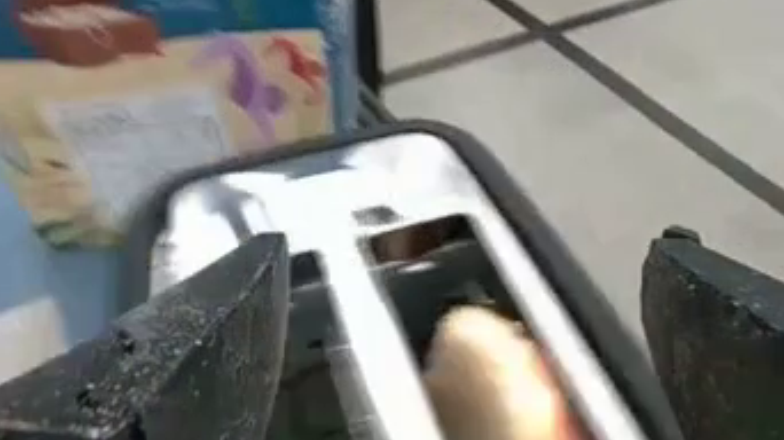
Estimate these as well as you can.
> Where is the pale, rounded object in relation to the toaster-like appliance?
It is in one of the slots on top of the appliance.
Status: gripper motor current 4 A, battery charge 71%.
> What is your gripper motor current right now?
My gripper motor current is 4 A.
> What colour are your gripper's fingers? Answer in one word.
Black
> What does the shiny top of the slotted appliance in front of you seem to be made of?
It seems to be made of polished metal.
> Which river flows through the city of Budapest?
The Danube
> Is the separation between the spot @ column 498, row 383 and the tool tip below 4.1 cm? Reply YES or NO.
NO
